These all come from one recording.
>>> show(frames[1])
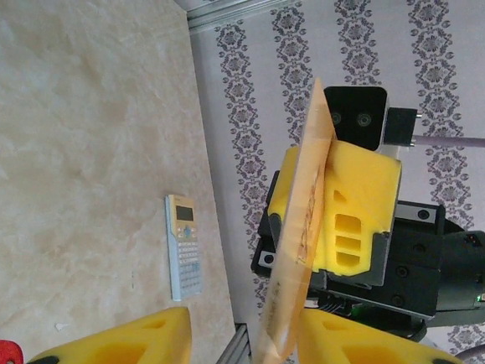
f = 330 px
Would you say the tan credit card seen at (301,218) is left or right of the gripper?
right
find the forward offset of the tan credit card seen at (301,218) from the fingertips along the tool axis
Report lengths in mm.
around 19 mm
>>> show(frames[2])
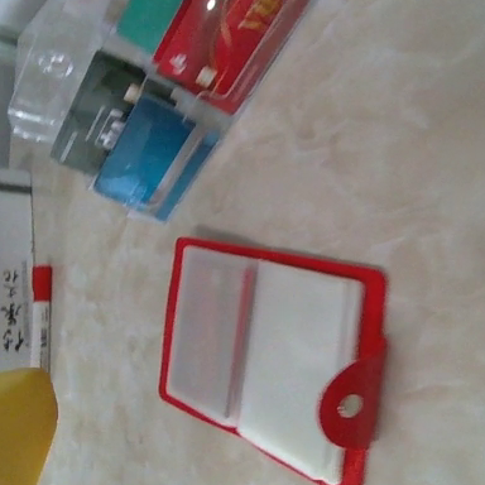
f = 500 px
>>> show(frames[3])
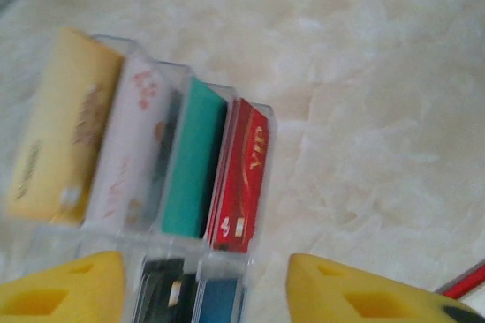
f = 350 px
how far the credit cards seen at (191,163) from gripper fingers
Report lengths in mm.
around 101 mm
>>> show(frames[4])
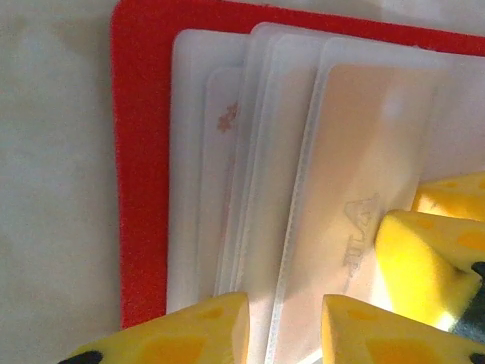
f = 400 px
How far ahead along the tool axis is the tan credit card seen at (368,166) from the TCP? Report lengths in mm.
around 24 mm
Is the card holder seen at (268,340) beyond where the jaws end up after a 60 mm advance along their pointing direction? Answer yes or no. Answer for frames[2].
yes
